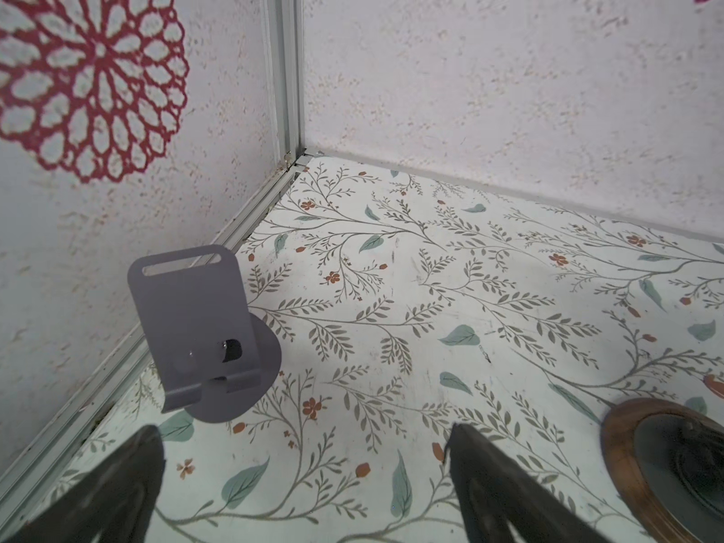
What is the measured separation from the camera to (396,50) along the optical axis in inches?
14.40

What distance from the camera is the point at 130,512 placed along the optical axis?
5.8 centimetres

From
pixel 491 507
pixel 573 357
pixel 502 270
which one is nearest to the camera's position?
pixel 491 507

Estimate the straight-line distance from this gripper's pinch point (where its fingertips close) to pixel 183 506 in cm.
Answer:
3.6

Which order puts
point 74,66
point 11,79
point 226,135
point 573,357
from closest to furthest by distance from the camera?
point 11,79 → point 74,66 → point 573,357 → point 226,135

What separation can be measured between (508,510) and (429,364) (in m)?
0.18

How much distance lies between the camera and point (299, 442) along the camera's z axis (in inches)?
7.73

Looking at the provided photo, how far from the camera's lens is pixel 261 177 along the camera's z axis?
435mm

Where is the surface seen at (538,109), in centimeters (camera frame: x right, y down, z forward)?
(19.0, -16.8, 37.3)

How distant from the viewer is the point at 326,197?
0.36 metres

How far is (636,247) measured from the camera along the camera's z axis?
35.4cm

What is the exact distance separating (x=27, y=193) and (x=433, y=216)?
1.156 feet

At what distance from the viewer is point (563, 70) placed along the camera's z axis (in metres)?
0.35

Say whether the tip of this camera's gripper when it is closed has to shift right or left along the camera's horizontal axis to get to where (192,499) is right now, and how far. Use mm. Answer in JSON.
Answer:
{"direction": "left", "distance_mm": 30}

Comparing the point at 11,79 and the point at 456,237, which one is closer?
the point at 11,79

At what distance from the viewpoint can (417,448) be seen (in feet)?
0.67

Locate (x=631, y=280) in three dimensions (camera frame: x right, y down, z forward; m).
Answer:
(0.241, 0.007, 0.324)

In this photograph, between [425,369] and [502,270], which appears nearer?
[425,369]

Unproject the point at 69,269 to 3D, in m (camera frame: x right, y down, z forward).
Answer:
(-0.226, -0.001, 0.200)

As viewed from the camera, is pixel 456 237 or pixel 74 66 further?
pixel 456 237

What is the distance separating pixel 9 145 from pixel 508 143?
0.47 metres

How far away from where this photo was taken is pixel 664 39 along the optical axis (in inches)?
12.54

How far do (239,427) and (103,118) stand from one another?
0.766 feet

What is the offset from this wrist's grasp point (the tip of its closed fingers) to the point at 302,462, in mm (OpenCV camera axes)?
(-21, 63, 96)

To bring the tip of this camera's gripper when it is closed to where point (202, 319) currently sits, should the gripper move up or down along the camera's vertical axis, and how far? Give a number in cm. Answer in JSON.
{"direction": "up", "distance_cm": 2.5}

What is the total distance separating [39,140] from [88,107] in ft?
0.13

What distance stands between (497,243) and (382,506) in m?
0.25
